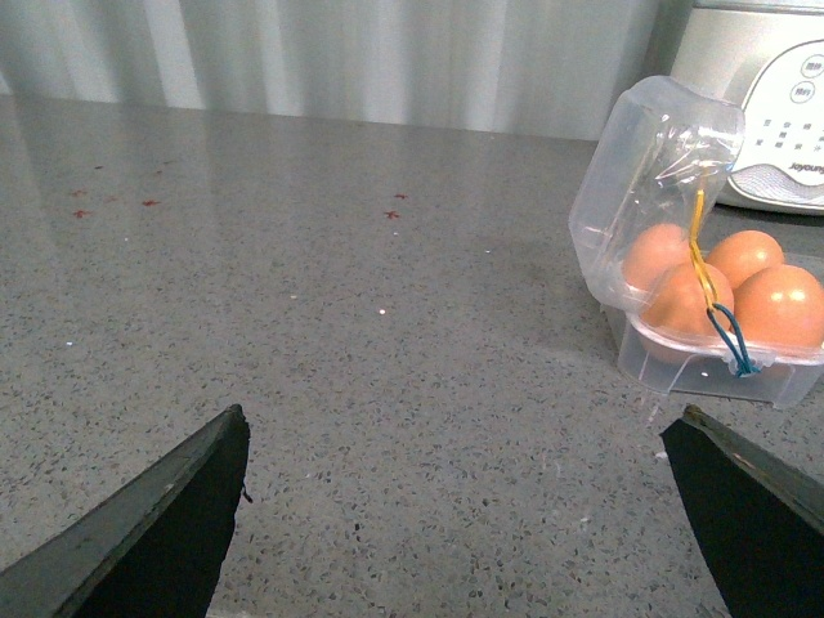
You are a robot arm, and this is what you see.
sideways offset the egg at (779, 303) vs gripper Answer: 16.9 cm right
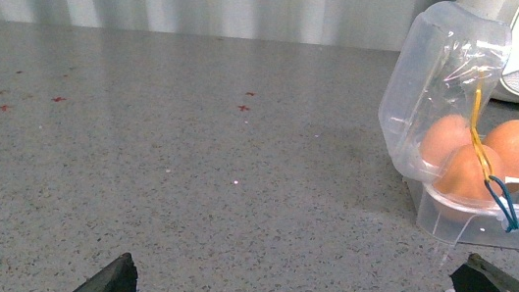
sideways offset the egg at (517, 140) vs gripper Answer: 17.6 cm right
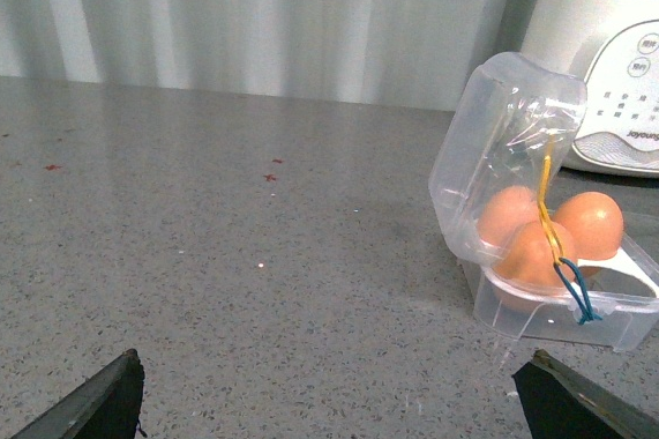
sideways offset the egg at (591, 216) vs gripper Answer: 17.7 cm right
